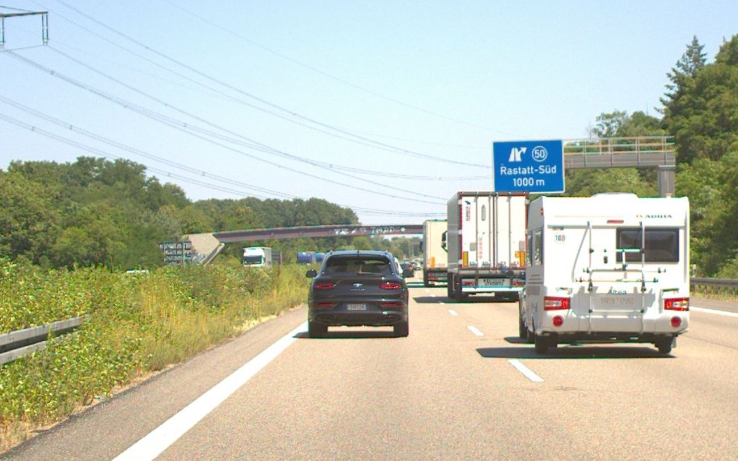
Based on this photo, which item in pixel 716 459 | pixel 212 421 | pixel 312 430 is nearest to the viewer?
pixel 716 459

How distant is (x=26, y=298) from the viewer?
2348cm

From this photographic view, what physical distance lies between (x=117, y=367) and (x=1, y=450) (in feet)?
24.8

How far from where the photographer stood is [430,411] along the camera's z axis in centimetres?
2228

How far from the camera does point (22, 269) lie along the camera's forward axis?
27114 millimetres

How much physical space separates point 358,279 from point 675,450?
2547cm

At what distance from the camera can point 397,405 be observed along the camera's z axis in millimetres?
23547

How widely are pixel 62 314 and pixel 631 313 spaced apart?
1041 centimetres

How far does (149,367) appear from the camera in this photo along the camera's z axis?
27.9m

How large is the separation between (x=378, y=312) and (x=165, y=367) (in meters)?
13.0

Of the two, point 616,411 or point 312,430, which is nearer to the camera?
point 312,430

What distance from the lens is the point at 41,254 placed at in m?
29.4

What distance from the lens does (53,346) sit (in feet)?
77.3

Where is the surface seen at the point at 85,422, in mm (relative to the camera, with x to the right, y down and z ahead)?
(-2624, 1771, 21039)

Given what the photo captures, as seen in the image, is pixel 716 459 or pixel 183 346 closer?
pixel 716 459

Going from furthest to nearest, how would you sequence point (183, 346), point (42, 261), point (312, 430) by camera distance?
point (183, 346)
point (42, 261)
point (312, 430)

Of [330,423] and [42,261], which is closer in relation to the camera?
[330,423]

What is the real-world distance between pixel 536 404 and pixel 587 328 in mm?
9981

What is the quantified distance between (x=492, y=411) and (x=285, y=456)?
16.8ft

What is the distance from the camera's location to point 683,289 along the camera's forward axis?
33.3m

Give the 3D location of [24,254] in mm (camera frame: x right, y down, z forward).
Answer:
(-4249, 286, 28065)

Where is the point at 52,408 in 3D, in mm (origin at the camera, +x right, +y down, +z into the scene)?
(-2949, 1649, 21181)

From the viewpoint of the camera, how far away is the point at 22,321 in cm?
2299
